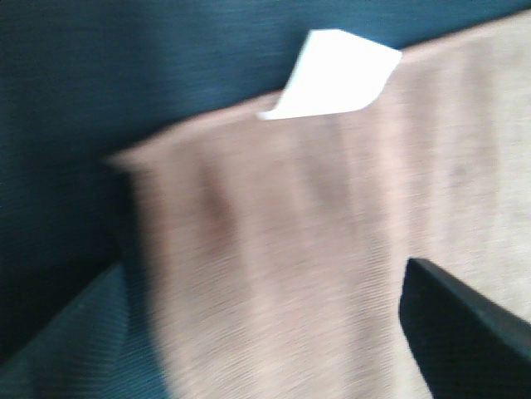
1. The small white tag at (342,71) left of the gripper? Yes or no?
no
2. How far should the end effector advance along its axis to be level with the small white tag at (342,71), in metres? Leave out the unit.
0.047
